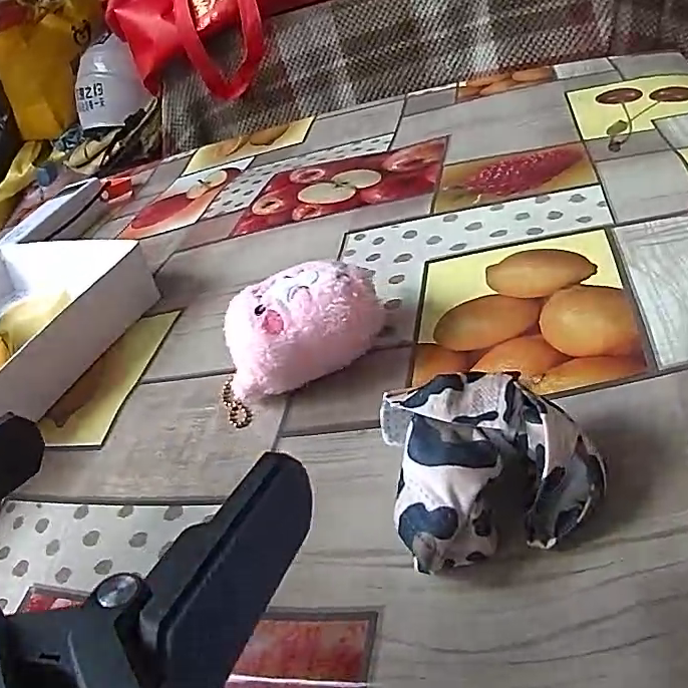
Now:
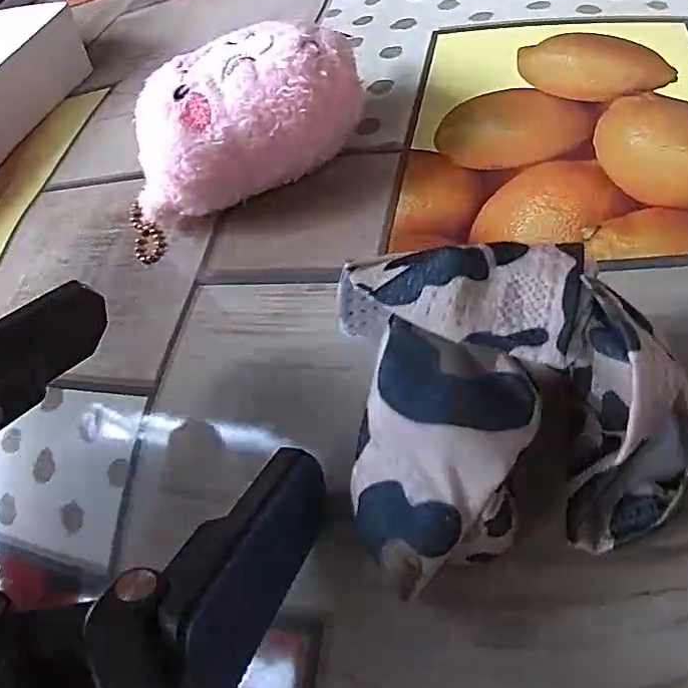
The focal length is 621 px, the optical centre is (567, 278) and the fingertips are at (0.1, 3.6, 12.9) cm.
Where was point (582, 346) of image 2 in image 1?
[520, 421]
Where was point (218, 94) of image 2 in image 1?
[286, 311]
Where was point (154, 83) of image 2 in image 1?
[237, 304]
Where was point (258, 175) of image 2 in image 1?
[317, 364]
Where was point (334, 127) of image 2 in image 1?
[365, 332]
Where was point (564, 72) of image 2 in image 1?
[518, 279]
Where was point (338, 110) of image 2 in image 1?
[366, 320]
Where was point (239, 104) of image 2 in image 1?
[301, 317]
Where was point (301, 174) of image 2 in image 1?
[345, 363]
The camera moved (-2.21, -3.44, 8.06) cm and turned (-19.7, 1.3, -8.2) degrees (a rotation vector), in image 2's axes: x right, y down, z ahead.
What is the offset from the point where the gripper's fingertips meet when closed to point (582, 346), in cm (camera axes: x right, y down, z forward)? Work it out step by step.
Same point in image 1: (520, 421)
Lens distortion: small
Corrected for the turn = (520, 421) rotated by (19.7, -1.3, 8.2) degrees = (502, 196)
Shift in y = 196 - 346 = -150 px
Pixels from centre = 196 - 278 = -82 px
Depth = (focal length × move down - pixels from centre × move ahead) / shift = (621 × (-3.44) - (-82) × 8.06) / (-150) = (-2136.24 - (-660.92)) / (-150) = -1475.32 / (-150) = 9.8 cm
Right of the camera = (x - centre x) × depth / focal length = (582 - 567) × 9.8 / 621 = 0.2 cm
Down from the camera = (y - centre y) × depth / focal length = (346 - 278) × 9.8 / 621 = 1.1 cm
From the fingertips = (right, down, depth) - fingertips = (0.2, 1.1, 9.8) - (0.1, 3.6, 12.9) = (0.1, -2.5, -3.1) cm
Between the fingers? no
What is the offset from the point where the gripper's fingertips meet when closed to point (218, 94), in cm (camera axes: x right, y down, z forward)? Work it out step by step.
Same point in image 1: (286, 311)
Lens distortion: too large to triangulate
Estimated depth ≈ 14.3 cm
Right of the camera ≈ -9.4 cm
Down from the camera ≈ -5.0 cm
From the fingertips = (right, down, depth) - fingertips = (-9.4, -5.0, 14.3) - (0.1, 3.6, 12.9) = (-9.5, -8.6, 1.4) cm
Between the fingers? no
